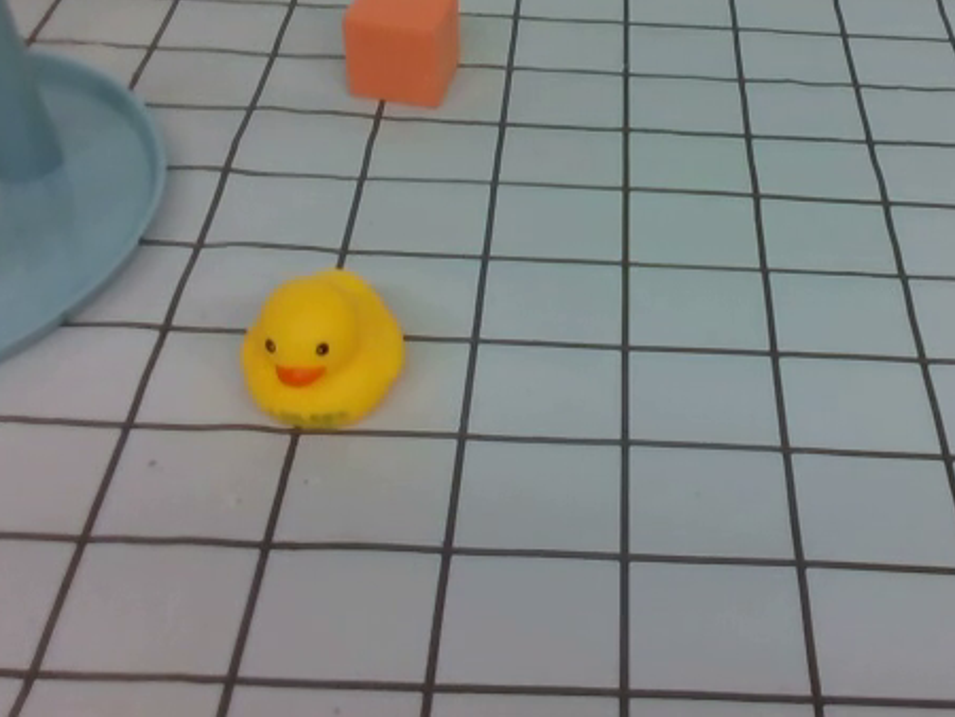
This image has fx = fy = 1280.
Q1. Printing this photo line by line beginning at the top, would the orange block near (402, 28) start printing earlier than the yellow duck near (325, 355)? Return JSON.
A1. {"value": "yes"}

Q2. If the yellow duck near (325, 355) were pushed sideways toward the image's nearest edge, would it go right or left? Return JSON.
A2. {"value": "left"}

